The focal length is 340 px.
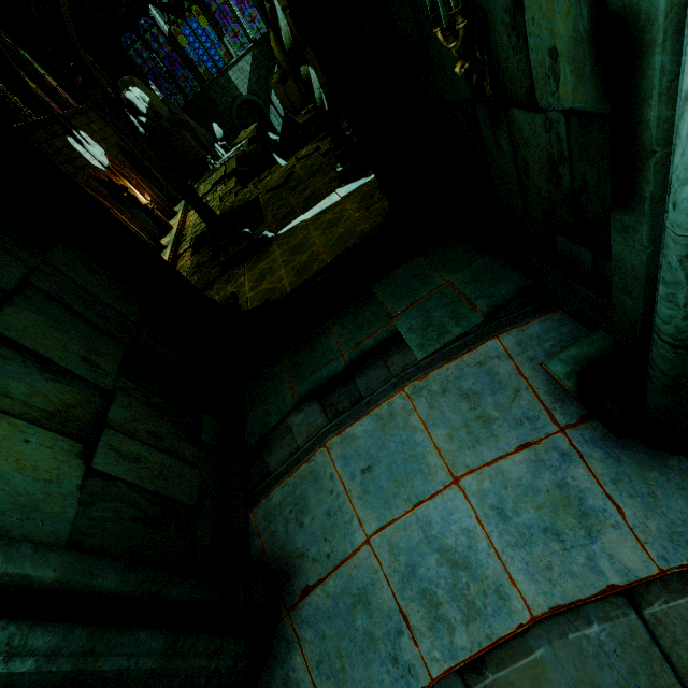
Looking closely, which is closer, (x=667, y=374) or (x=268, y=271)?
(x=667, y=374)

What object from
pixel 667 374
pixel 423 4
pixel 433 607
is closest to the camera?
pixel 667 374

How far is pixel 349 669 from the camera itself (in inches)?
94.4

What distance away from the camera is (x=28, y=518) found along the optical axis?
7.07 feet

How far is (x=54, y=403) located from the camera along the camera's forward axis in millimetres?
2713

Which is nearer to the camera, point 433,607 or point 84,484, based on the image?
point 433,607

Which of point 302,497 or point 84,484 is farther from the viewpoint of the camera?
point 302,497

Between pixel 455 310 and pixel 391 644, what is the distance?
298 centimetres

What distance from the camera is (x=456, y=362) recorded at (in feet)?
11.2

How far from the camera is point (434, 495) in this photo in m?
2.79

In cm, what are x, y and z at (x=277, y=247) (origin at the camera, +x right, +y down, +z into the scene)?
(-181, -264, 942)

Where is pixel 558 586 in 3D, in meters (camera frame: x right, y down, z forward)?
(1.31, 1.48, 2.10)

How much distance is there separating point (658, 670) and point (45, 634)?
9.97ft

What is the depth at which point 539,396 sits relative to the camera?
2824 millimetres

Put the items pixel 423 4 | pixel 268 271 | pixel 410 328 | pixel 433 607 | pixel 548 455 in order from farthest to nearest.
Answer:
pixel 268 271, pixel 410 328, pixel 423 4, pixel 548 455, pixel 433 607

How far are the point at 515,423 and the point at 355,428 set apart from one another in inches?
59.9

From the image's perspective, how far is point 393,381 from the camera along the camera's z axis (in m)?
3.70

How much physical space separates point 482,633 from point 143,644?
80.2 inches

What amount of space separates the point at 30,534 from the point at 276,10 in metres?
10.0

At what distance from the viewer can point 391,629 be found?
2408 millimetres

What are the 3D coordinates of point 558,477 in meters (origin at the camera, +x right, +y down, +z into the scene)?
(1.51, 0.94, 2.43)

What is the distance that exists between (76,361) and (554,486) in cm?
404

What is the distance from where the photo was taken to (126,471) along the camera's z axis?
2.91 m
